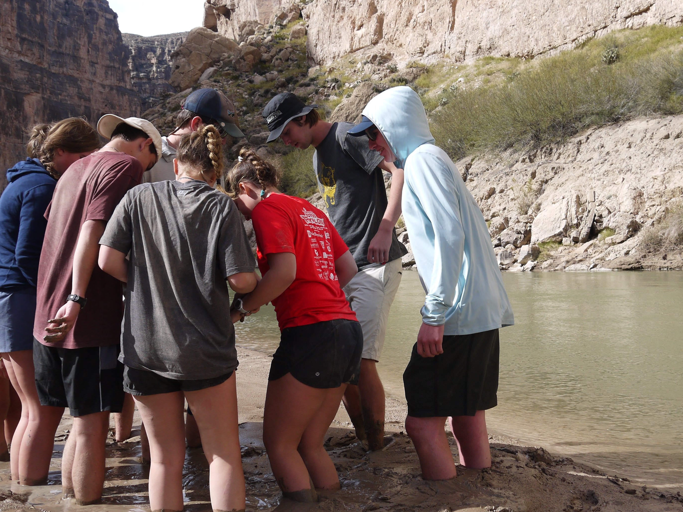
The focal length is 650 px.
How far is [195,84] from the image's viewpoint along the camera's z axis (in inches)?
1566

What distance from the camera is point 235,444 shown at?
2352 millimetres

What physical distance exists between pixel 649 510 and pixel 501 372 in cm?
288

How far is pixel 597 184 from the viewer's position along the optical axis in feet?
49.9

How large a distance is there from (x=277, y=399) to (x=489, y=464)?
0.92 m

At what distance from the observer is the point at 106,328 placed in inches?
101

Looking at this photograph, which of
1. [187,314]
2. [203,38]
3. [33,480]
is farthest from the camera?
[203,38]

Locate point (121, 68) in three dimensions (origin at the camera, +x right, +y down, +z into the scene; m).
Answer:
(-26.67, -22.87, 80.83)

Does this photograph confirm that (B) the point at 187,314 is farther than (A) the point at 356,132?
No

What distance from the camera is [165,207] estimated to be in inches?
91.7

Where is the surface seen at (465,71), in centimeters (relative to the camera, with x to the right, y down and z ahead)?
(566, -840, 2887)

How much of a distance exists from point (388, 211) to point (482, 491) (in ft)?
4.47

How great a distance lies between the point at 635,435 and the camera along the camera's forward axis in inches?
135

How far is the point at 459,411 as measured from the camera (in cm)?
255

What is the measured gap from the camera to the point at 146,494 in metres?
2.69

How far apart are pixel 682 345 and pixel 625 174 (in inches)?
412

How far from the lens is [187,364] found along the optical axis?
2.24m

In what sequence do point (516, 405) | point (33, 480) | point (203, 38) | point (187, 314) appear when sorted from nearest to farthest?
point (187, 314) → point (33, 480) → point (516, 405) → point (203, 38)

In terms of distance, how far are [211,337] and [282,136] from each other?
1.59m

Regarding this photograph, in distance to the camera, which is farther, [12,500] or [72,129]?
[72,129]

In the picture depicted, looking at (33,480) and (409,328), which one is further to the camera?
(409,328)

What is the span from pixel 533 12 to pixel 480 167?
11.0 meters

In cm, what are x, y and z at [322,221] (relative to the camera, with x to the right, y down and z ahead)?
(-8, -15, 278)
